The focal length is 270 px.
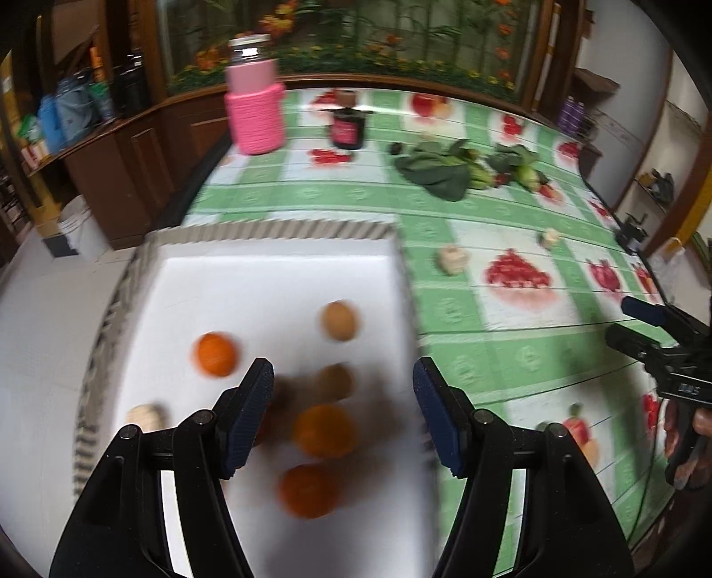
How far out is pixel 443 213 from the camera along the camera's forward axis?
0.957 ft

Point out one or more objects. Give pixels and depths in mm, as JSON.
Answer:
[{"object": "tray", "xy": [276, 262], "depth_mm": 234}, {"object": "smeared brown fruit", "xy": [336, 382], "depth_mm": 155}, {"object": "oranges", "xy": [324, 431], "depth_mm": 129}]

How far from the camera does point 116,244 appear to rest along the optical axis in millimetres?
1222

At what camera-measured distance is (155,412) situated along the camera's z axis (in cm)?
13.5

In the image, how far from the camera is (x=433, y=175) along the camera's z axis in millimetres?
315

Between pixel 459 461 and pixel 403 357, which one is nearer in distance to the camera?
pixel 459 461

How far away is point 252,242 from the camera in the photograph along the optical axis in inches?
8.86

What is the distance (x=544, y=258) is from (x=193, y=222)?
1.339 feet

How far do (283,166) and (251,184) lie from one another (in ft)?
0.184

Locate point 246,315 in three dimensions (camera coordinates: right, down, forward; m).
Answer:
(-0.074, 0.019, 0.202)

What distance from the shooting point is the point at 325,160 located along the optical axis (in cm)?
35.1

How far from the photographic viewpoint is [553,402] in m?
0.164

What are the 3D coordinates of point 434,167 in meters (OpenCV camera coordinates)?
(0.118, -0.161, 0.317)

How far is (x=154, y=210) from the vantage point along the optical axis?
3.783ft

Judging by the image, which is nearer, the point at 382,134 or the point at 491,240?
the point at 491,240

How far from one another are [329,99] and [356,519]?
592 mm

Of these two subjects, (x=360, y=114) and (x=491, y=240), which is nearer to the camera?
(x=491, y=240)

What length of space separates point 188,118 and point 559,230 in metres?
1.376
